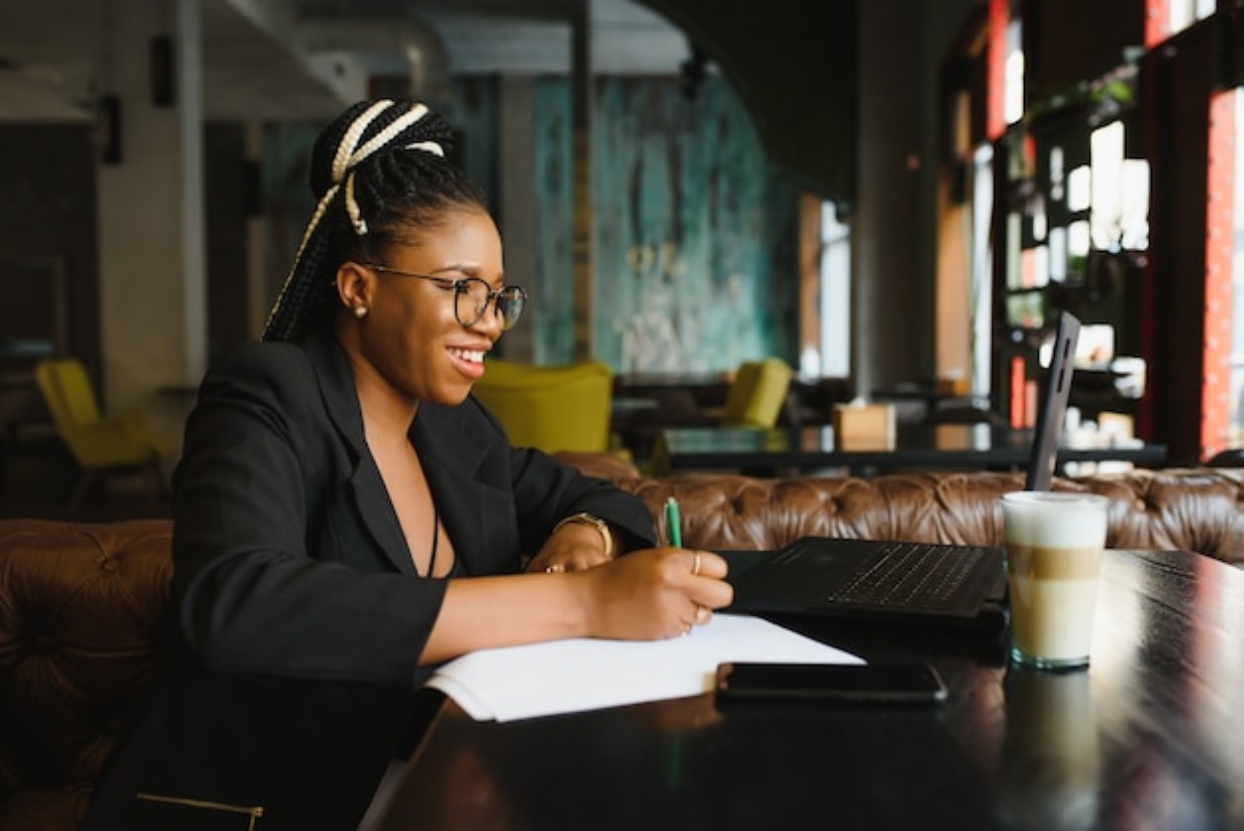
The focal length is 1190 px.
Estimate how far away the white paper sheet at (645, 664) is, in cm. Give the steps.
Opposite edges: (428, 685), (860, 661)
Physical size parallel to the image plane ≈ 34.5 cm
Size in pixels = √((860 − 428)² + (685 − 661)²) = 433 px
Distance = focal length × physical size ÷ size in pixels = 1190 × 34.5 ÷ 433 = 94.8 cm
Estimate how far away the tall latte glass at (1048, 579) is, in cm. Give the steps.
Opposite edges: (1054, 491), (1054, 668)
Physical size parallel to the image plane ≈ 14.4 cm
Size in pixels = 668 − 491 = 177 px
Distance = focal length × physical size ÷ size in pixels = 1190 × 14.4 ÷ 177 = 96.8 cm
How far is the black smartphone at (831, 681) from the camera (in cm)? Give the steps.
Opposite edges: (715, 684), (945, 684)
Physical size parallel to the image plane ≈ 17.3 cm
Size in pixels = 945 − 715 = 230 px
Distance = focal length × physical size ÷ size in pixels = 1190 × 17.3 ÷ 230 = 89.5 cm
